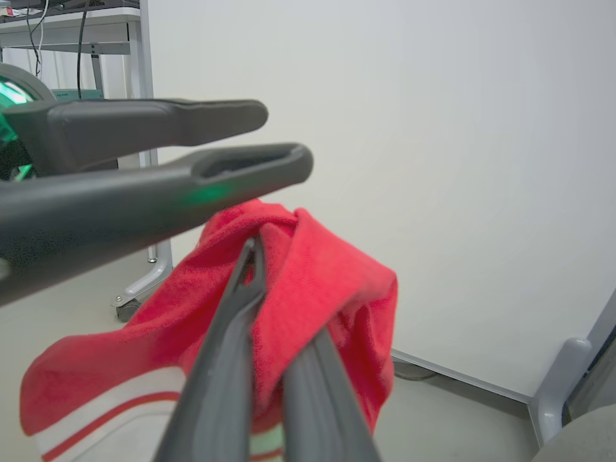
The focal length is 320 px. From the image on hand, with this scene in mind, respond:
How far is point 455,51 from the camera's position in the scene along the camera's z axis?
49.4cm

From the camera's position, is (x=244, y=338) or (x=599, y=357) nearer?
(x=244, y=338)

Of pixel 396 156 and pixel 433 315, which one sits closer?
pixel 396 156

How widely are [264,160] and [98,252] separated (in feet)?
0.115

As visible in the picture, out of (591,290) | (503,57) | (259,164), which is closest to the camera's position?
(259,164)

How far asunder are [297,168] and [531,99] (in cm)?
56.2

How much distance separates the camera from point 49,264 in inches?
1.87

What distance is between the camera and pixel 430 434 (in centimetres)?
64.2

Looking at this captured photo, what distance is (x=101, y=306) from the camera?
830 millimetres

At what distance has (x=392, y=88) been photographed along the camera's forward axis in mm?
542

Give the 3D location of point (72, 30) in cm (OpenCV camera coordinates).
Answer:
(-71.2, -61.2, 84.8)

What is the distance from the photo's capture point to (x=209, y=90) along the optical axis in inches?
25.96

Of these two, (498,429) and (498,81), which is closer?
(498,81)

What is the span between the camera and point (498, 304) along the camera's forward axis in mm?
613

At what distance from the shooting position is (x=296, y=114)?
0.614 meters

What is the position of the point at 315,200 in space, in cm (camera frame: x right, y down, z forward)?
(1.4, -6.3, 66.7)

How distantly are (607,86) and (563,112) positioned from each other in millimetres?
58

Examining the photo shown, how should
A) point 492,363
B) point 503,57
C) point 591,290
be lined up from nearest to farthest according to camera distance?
1. point 503,57
2. point 591,290
3. point 492,363

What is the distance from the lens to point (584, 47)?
1.451 feet

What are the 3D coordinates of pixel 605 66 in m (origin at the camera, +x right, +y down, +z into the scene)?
(0.400, -0.221, 0.442)

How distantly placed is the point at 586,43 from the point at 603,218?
254 millimetres

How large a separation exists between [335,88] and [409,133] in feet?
0.503

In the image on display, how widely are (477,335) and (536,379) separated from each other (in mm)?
137
